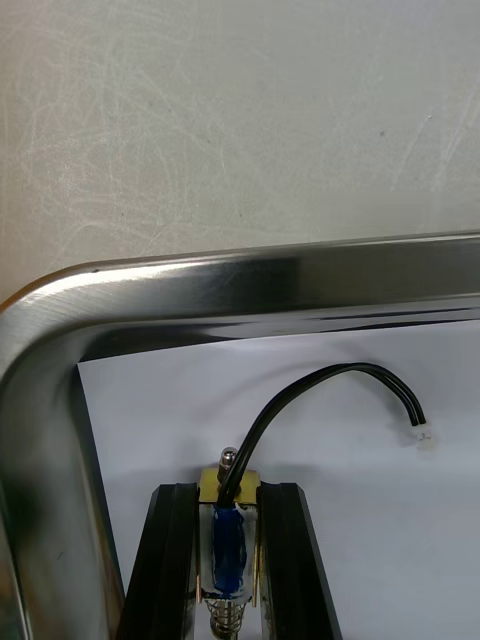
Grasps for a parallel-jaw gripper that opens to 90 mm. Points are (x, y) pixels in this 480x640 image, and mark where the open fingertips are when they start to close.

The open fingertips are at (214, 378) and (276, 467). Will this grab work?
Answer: Yes

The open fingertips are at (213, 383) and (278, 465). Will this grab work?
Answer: Yes

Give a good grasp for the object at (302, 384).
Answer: [[234, 379], [292, 445]]

